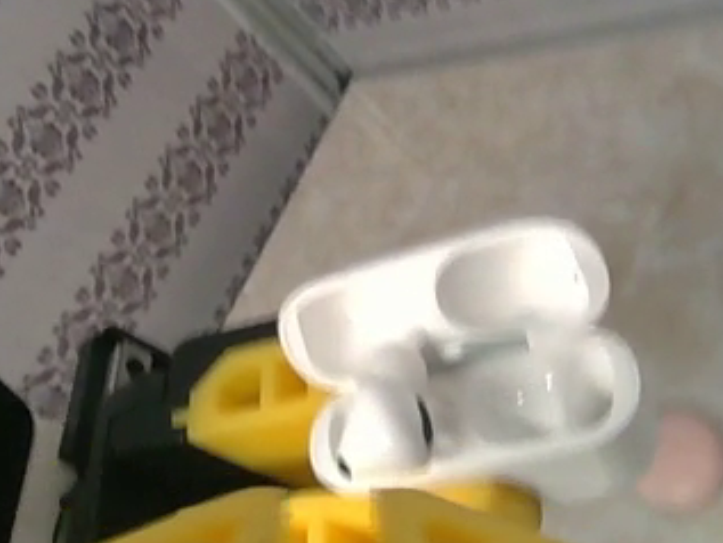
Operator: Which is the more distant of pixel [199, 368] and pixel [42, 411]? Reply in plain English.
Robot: It would be pixel [42, 411].
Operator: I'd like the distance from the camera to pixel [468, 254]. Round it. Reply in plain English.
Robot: That's 6in.
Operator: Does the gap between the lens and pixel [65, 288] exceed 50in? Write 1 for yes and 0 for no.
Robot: 0
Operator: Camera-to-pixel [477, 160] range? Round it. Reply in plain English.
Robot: 28in, roughly.
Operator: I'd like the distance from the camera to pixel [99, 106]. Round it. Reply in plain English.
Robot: Looks like 31in.
